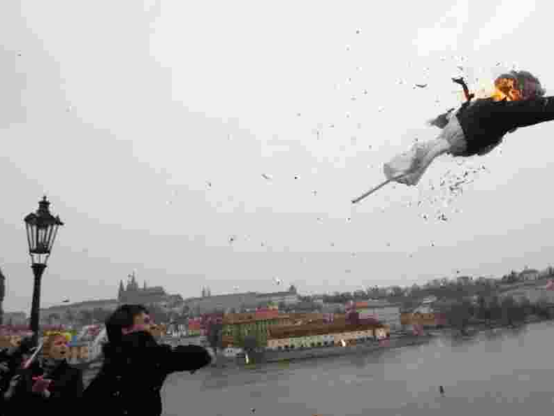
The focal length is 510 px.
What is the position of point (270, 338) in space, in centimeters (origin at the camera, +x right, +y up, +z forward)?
(-68, -1440, 5619)

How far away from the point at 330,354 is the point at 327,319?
50.9ft

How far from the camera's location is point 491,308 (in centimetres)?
7505

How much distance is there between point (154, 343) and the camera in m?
1.92

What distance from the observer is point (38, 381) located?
2.33 meters

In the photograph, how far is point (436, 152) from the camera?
305cm

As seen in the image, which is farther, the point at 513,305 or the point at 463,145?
the point at 513,305

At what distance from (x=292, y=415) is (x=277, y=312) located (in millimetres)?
49542

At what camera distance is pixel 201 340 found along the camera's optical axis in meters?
64.1

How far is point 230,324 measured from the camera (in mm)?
61310

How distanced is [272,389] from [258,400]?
349 cm

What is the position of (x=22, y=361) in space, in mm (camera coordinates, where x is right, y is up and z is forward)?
(-1387, -837, 2794)

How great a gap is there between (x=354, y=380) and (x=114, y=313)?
39247 millimetres

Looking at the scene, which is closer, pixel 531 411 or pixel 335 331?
pixel 531 411

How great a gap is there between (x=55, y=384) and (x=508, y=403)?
96.3ft

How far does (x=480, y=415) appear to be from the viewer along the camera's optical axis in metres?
25.3

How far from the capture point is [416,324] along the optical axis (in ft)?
243

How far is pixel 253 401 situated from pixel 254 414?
3215 mm

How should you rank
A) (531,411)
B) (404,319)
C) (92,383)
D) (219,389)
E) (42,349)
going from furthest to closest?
(404,319) → (219,389) → (531,411) → (42,349) → (92,383)

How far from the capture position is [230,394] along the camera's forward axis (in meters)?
37.2

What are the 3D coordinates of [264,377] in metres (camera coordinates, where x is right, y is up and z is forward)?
(-1.07, -14.58, 43.72)

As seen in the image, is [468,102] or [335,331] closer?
[468,102]

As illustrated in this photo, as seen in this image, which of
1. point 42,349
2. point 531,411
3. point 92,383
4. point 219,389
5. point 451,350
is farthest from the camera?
point 451,350
